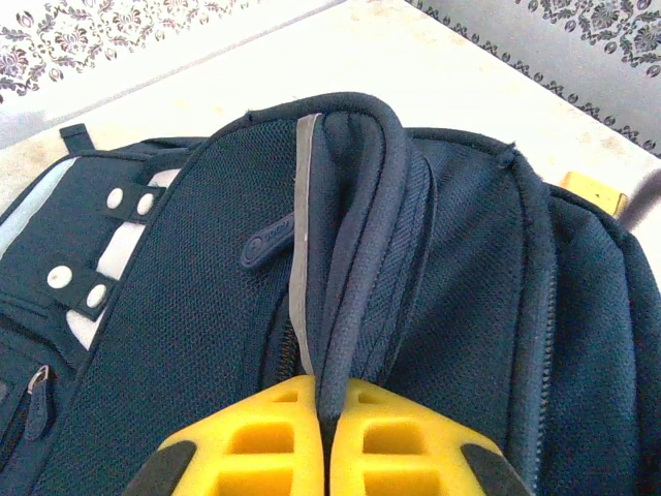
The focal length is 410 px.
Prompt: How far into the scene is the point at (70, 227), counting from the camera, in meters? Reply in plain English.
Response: The point at (70, 227) lies at roughly 0.275 meters from the camera.

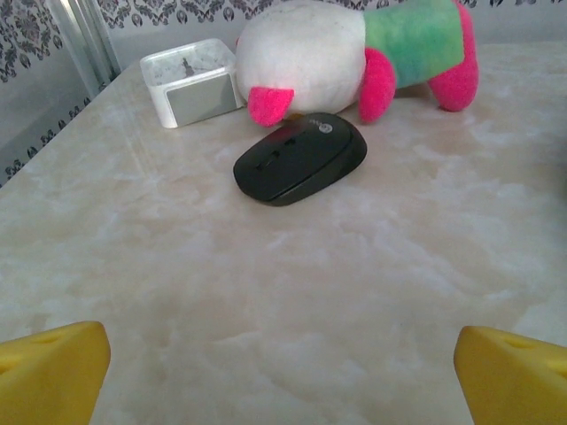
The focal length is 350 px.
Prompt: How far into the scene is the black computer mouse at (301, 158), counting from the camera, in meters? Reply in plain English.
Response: The black computer mouse at (301, 158) lies at roughly 0.224 meters from the camera.

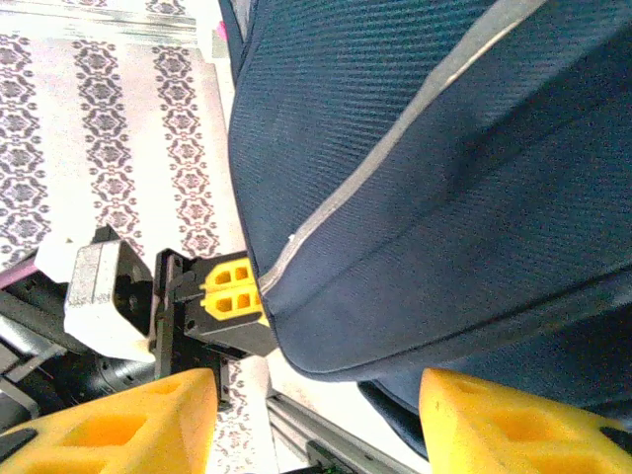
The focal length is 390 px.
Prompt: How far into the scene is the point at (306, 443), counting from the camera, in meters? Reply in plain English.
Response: The point at (306, 443) lies at roughly 0.491 meters from the camera.

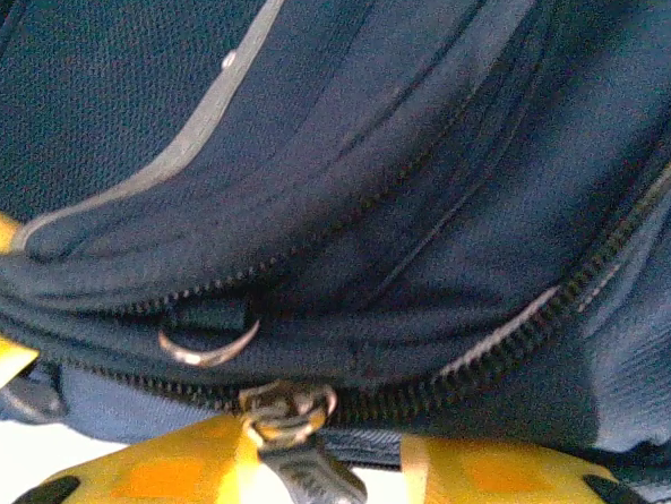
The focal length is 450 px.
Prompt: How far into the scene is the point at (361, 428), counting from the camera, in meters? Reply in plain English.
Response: The point at (361, 428) lies at roughly 0.075 meters from the camera.

